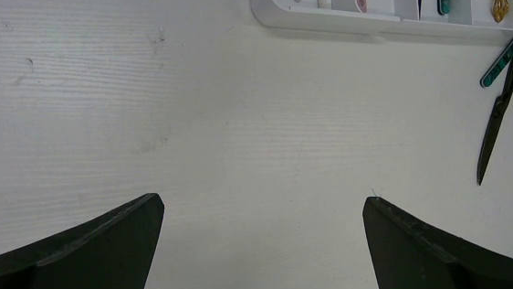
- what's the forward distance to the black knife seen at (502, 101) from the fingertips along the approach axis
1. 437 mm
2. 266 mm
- 2
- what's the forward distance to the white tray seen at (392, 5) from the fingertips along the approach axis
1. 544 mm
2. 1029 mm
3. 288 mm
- 3
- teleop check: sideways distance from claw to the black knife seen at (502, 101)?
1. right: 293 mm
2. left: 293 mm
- 1
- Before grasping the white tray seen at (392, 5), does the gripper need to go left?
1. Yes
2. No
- 2
